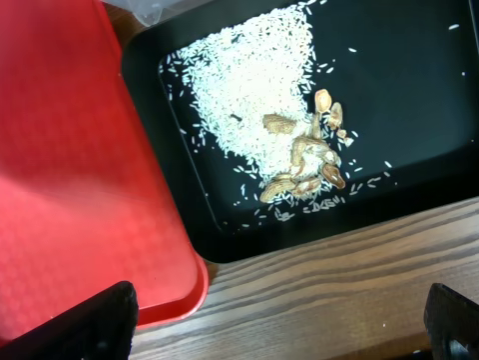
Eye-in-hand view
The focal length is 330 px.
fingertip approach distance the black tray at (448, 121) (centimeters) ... 18.2
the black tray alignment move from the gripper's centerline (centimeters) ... right 13.3 and up 0.6
